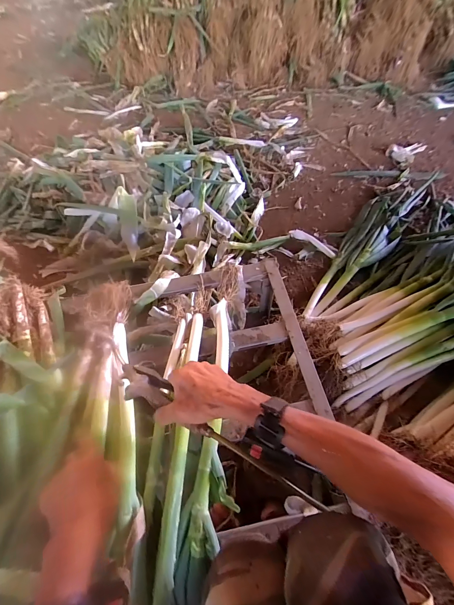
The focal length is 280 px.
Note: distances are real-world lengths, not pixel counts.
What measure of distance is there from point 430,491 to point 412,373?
575 mm

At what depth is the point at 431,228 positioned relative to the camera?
3.332 ft

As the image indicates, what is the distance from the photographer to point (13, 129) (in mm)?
1444

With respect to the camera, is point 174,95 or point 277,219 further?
point 174,95

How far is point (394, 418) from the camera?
71.8 cm

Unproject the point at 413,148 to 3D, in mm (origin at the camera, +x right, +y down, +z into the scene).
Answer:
(836, -692, 1278)

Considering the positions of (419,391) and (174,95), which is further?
(174,95)

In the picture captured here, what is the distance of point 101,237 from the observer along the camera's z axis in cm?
100.9

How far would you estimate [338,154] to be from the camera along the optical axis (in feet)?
4.297

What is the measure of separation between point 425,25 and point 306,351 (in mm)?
1915

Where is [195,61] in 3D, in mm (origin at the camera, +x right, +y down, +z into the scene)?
(-172, -1309, 1541)

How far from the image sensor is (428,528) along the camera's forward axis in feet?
0.805

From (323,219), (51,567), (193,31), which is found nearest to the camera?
(51,567)

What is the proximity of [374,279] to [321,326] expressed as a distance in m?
0.300

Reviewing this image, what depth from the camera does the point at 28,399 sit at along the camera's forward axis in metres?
0.478

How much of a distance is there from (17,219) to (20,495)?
1.062 metres

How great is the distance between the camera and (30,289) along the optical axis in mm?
636

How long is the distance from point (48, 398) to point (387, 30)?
2162 mm

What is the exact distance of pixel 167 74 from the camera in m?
1.603

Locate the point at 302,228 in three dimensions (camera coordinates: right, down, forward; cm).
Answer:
(30.0, -29.6, 113.0)

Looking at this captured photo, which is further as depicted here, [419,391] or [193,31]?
[193,31]

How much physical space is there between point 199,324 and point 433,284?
0.679 metres

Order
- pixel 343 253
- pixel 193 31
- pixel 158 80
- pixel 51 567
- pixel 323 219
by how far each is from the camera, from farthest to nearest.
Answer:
pixel 158 80, pixel 193 31, pixel 323 219, pixel 343 253, pixel 51 567
